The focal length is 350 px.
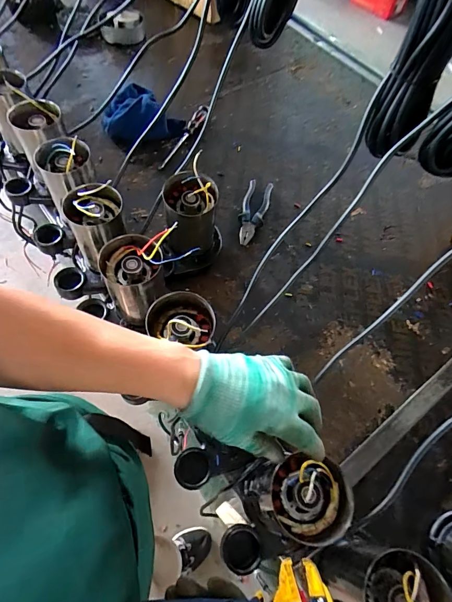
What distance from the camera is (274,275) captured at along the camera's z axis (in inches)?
29.12

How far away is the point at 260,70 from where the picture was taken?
1.096 m

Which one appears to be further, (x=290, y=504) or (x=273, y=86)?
(x=273, y=86)

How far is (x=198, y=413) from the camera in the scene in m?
0.330

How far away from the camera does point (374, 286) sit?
72.3 cm

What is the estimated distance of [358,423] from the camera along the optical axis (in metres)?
0.589

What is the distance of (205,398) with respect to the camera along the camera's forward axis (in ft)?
1.079

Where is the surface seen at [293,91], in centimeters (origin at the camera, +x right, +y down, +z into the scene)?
(20.5, -64.3, 107.3)

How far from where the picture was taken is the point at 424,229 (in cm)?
79.8

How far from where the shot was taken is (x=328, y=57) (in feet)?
3.877

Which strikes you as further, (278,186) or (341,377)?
(278,186)

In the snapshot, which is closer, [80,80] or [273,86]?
[80,80]

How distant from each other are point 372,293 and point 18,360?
0.633 meters

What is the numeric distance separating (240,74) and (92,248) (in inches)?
31.70

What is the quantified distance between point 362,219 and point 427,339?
0.316 meters

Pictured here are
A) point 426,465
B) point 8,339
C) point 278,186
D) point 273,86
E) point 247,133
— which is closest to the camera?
point 8,339

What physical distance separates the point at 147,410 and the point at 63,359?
105.8 centimetres

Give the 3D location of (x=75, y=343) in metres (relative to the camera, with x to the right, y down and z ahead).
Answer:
(-0.136, 0.039, 0.317)

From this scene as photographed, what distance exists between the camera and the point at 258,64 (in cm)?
109.1

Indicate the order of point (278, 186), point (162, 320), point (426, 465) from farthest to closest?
1. point (278, 186)
2. point (426, 465)
3. point (162, 320)

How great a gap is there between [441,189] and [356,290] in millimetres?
402

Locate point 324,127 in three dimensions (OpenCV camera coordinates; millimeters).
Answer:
(275, -486, 981)

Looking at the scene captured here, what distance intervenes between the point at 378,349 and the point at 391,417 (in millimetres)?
124
